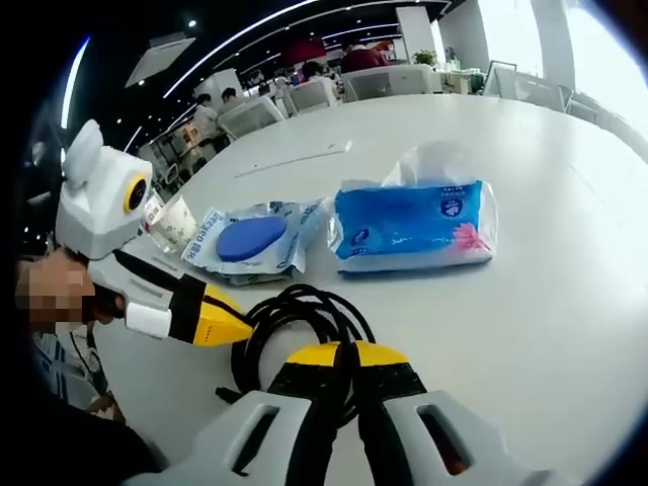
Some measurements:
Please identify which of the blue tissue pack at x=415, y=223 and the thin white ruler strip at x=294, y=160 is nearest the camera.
blue tissue pack
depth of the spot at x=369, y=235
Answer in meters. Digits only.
0.181
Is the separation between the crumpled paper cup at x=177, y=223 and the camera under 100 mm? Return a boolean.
false
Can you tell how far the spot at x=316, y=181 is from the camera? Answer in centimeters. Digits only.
33.5
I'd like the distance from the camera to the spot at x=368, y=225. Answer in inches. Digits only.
7.3
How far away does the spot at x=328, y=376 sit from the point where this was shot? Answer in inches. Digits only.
3.0
